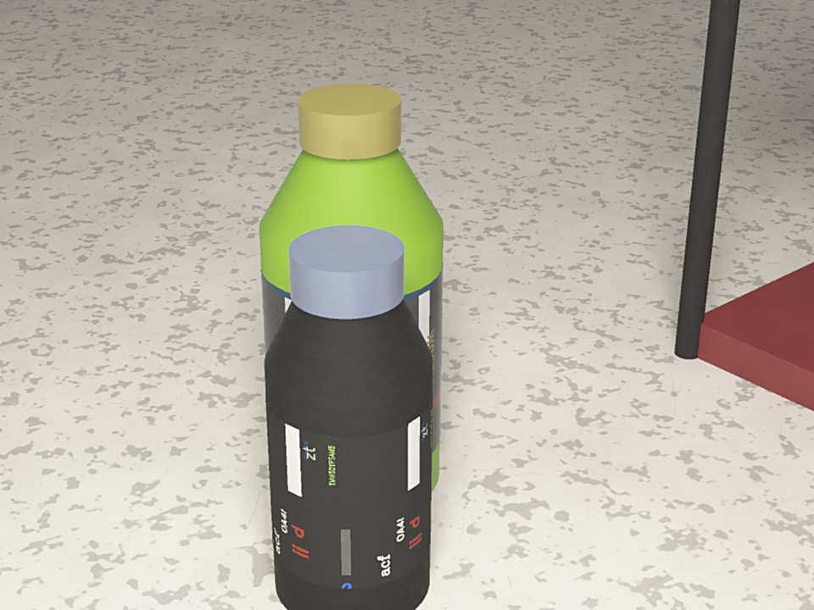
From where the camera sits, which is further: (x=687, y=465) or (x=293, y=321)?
(x=687, y=465)

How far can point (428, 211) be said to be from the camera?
404 millimetres

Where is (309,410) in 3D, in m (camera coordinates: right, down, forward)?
(-0.025, 0.027, 0.351)

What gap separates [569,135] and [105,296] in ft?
0.970

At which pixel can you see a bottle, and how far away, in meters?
(349, 429), 0.351 meters

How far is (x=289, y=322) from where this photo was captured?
356 millimetres

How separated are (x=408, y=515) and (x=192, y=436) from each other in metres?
0.125

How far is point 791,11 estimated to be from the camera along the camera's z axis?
993mm

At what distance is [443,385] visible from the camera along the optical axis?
0.504 metres

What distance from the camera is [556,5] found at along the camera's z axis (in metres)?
1.006

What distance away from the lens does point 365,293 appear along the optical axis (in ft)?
1.126

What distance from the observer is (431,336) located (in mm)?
414

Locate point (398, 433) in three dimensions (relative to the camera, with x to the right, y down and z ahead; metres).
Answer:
(-0.002, 0.034, 0.357)

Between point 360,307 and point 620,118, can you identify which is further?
point 620,118

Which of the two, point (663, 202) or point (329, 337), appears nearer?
point (329, 337)

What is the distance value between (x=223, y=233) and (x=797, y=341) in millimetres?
265

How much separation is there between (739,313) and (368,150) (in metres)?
0.201

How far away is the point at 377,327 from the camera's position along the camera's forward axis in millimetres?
349
